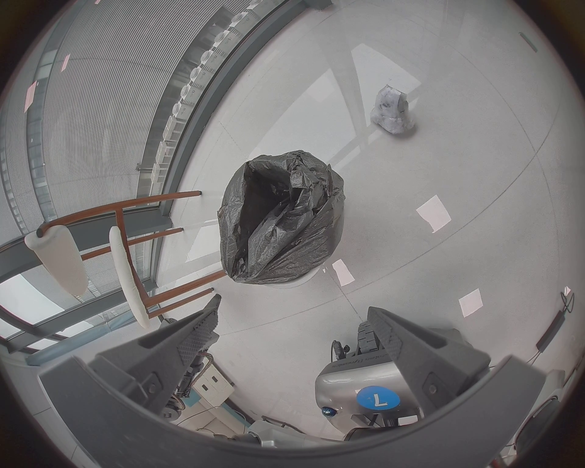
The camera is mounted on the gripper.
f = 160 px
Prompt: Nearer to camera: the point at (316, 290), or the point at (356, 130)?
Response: point at (356, 130)

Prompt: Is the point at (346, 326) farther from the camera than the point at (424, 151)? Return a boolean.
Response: True

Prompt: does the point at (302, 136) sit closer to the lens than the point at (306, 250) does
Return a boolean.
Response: False

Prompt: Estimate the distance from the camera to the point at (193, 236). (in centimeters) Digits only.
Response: 81.4

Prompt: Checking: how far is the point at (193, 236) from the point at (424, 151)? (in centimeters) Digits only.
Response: 105.5

